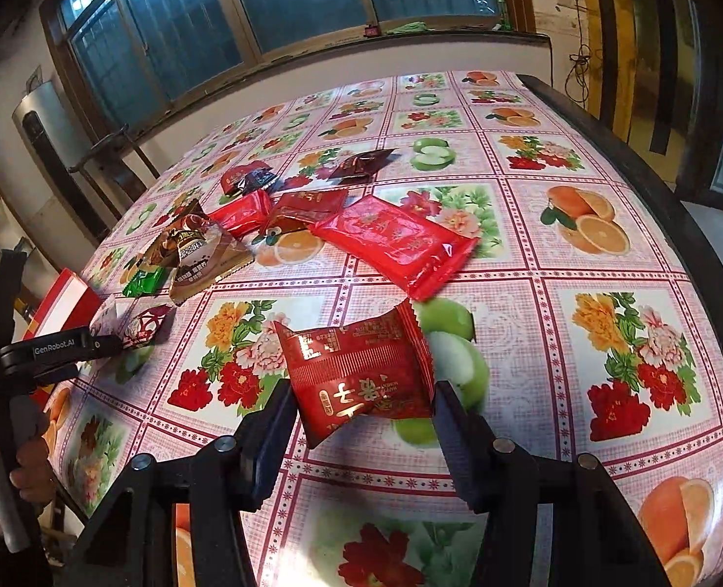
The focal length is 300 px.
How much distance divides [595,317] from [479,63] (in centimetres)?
149.2

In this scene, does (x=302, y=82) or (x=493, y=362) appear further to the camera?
(x=302, y=82)

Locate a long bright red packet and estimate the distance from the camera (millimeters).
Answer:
(398,244), 180 millimeters

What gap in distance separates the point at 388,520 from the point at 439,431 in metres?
0.04

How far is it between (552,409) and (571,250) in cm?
10.8

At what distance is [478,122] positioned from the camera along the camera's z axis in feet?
0.99

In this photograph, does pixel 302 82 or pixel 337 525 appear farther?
pixel 302 82

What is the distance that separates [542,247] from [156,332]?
0.873 ft

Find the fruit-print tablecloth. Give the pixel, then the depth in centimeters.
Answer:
(587, 312), 13.0 centimeters

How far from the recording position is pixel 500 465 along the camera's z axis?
0.06 m

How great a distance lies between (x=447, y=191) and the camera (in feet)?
0.71

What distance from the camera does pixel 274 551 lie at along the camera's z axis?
84 millimetres

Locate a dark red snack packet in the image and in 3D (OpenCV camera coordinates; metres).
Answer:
(359,373), at (-0.001, 0.028, 0.104)

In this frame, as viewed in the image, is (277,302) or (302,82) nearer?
(277,302)

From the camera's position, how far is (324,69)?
1.01 meters

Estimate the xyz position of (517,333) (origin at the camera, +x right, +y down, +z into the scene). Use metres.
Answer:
(0.076, 0.019, 0.132)

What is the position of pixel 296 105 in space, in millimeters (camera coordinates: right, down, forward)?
(-118, -342, 462)

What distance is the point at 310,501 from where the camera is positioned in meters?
0.10

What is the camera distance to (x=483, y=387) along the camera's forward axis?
120 millimetres

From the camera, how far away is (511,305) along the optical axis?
143mm
